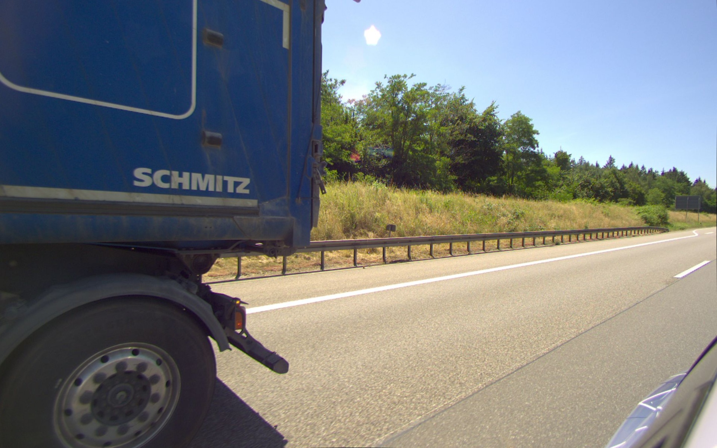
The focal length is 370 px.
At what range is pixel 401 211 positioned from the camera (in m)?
17.9

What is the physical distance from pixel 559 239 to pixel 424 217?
10443 millimetres

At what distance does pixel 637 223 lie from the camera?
39961mm

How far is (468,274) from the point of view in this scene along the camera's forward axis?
989 cm

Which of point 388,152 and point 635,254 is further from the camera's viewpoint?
point 388,152

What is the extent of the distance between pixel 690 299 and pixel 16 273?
30.4 ft

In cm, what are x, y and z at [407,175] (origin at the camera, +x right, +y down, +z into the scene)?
(486, -388, 3370)

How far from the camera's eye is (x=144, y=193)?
1.96 m

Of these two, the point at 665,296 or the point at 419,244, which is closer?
the point at 665,296

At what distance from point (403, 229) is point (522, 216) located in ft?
42.7

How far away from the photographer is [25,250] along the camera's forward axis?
6.98 ft

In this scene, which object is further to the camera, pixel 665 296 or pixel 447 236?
pixel 447 236

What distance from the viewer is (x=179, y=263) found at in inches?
102

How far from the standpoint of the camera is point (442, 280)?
906 centimetres

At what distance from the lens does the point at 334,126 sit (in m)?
2.86

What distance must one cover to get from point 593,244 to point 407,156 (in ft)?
55.0

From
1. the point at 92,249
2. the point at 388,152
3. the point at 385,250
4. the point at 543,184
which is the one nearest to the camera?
the point at 92,249

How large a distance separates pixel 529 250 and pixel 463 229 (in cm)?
321

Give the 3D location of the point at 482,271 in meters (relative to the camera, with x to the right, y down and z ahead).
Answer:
(3.81, 1.47, 10.95)

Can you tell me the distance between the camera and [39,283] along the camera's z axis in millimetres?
2155

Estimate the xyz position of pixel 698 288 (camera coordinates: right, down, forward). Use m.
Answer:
(7.22, 1.39, 7.76)

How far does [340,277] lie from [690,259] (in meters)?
12.7

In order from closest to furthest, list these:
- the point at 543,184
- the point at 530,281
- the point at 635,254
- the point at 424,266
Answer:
1. the point at 530,281
2. the point at 424,266
3. the point at 635,254
4. the point at 543,184
